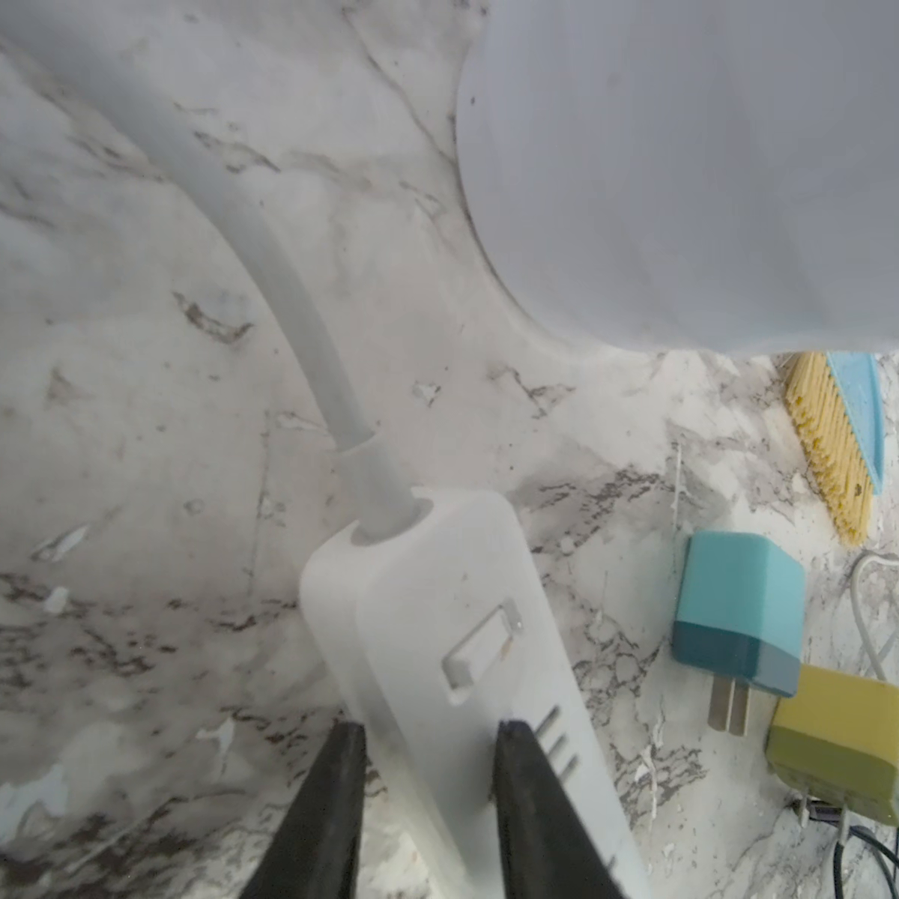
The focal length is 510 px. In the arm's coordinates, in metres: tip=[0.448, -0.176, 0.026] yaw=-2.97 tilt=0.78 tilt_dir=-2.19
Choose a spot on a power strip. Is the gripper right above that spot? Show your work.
Power strip: pixel (443, 591)
Where the gripper would land: (422, 742)
Error right in the picture ≈ -0.005 m, ignoring height (the point only appears right of the landing spot because of the viewpoint)
Error up in the picture ≈ 0.028 m
Picture right, in the arm's axes = (cos(yaw), sin(yaw)) = (cos(-2.97), sin(-2.97)) = (-0.985, -0.171)
Picture up, in the arm's axes = (-sin(yaw), cos(yaw)) = (0.171, -0.985)
Move = error right * picture right + error up * picture up = -0.005 * (-0.985, -0.171) + 0.028 * (0.171, -0.985) = (0.010, -0.027) m
Goal = tip + move = (0.448, -0.176) + (0.010, -0.027) = (0.458, -0.203) m
Length of the move = sqrt(0.010^2 + (-0.027)^2) = 0.029 m
Lined up (within 0.02 m)? 0.029 >= 0.02, so no
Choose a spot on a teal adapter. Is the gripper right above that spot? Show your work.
Teal adapter: pixel (739, 606)
Where the gripper would land: (422, 742)
Error right in the picture ≈ 0.122 m
Error up in the picture ≈ 0.007 m
Picture right, in the arm's axes = (cos(yaw), sin(yaw)) = (cos(-2.97), sin(-2.97)) = (-0.985, -0.171)
Picture up, in the arm's axes = (-sin(yaw), cos(yaw)) = (0.171, -0.985)
Move = error right * picture right + error up * picture up = 0.122 * (-0.985, -0.171) + 0.007 * (0.171, -0.985) = (-0.119, -0.028) m
Goal = tip + move = (0.448, -0.176) + (-0.119, -0.028) = (0.329, -0.204) m
Length of the move = sqrt((-0.119)^2 + (-0.028)^2) = 0.122 m
Lined up (within 0.02 m)? 0.122 >= 0.02, so no
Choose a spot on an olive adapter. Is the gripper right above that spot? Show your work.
Olive adapter: pixel (838, 748)
Where the gripper would land: (422, 742)
Error right in the picture ≈ 0.199 m
Error up in the picture ≈ -0.055 m
Picture right, in the arm's axes = (cos(yaw), sin(yaw)) = (cos(-2.97), sin(-2.97)) = (-0.985, -0.171)
Picture up, in the arm's axes = (-sin(yaw), cos(yaw)) = (0.171, -0.985)
Move = error right * picture right + error up * picture up = 0.199 * (-0.985, -0.171) + (-0.055) * (0.171, -0.985) = (-0.205, 0.020) m
Goal = tip + move = (0.448, -0.176) + (-0.205, 0.020) = (0.243, -0.156) m
Length of the move = sqrt((-0.205)^2 + 0.020^2) = 0.206 m
Lined up (within 0.02 m)? 0.206 >= 0.02, so no
